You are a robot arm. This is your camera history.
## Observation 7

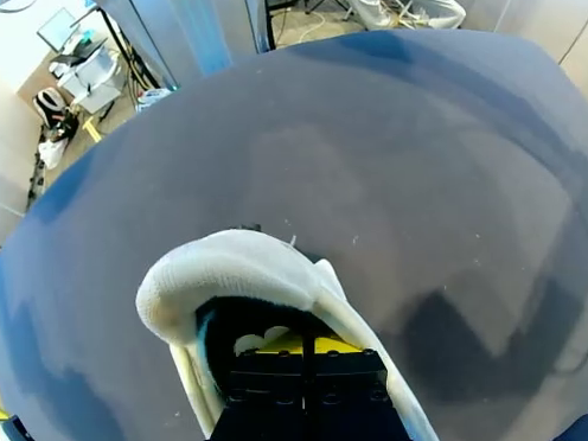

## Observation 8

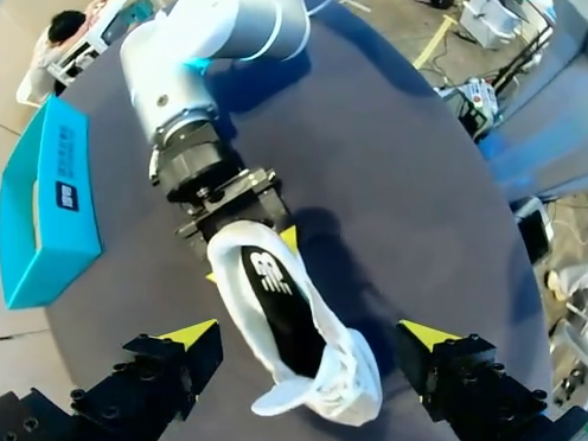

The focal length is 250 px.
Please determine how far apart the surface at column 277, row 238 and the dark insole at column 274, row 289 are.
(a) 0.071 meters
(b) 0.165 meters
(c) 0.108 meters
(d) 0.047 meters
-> a
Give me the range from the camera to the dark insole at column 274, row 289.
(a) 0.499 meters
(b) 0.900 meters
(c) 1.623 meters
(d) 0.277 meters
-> d
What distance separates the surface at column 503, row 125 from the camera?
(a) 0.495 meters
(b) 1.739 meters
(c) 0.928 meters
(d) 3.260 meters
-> a
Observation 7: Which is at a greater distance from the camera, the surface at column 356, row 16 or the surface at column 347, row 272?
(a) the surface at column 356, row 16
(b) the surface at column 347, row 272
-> a
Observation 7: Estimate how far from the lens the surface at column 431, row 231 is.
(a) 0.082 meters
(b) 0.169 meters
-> b
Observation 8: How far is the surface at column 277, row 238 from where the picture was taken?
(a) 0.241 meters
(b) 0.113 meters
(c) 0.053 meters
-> a
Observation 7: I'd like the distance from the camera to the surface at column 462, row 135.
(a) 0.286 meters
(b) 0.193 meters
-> b
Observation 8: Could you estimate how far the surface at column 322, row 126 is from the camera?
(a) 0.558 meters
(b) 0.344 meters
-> b
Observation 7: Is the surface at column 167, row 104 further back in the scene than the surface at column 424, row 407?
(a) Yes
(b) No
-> a
